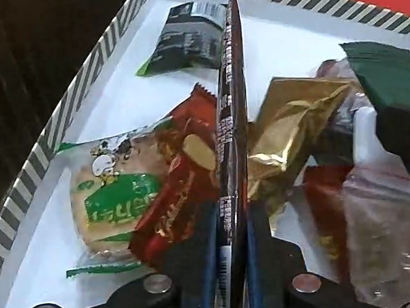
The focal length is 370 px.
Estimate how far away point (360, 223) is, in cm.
14.0
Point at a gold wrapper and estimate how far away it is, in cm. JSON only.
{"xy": [290, 131], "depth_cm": 17.3}
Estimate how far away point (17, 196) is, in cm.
14.4
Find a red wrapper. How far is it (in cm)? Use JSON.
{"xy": [182, 196], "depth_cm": 13.8}
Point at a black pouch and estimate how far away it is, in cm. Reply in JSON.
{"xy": [188, 41], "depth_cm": 22.8}
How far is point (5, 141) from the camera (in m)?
0.349
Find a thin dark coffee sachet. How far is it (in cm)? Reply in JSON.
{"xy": [231, 107], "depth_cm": 13.0}
